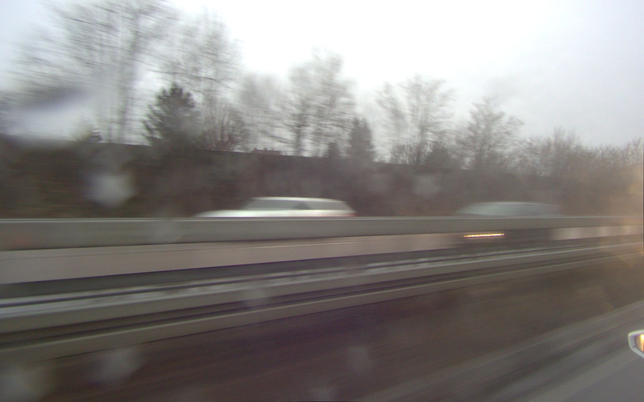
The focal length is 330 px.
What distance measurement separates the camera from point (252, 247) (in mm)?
2880

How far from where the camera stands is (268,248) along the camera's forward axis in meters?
3.01

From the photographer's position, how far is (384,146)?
3411 centimetres

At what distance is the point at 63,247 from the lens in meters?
2.18

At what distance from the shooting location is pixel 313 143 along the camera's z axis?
26.0 meters

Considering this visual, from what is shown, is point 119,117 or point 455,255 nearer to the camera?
point 455,255

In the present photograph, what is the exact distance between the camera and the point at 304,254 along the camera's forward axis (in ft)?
11.6

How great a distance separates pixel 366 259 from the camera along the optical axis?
168 inches

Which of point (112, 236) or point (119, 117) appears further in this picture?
point (119, 117)

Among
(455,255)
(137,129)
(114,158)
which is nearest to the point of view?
(455,255)

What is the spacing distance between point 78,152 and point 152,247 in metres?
23.7

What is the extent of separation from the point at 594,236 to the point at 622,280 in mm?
1824

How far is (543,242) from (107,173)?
23471mm

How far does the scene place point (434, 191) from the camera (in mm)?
30825

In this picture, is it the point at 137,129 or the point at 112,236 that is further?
the point at 137,129

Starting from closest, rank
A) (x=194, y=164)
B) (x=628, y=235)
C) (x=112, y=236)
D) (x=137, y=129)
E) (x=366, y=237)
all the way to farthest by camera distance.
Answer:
1. (x=112, y=236)
2. (x=366, y=237)
3. (x=628, y=235)
4. (x=137, y=129)
5. (x=194, y=164)

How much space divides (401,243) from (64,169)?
24.2 meters

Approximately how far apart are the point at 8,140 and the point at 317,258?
28070 mm

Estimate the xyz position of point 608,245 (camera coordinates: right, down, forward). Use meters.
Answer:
(5.34, 0.77, 6.21)

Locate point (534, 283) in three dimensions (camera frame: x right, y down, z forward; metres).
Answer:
(3.64, 1.33, 5.70)

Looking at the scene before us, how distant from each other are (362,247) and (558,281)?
4.15m

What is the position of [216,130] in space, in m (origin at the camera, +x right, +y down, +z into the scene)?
(-7.21, -4.67, 22.07)

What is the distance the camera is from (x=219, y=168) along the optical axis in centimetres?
2579
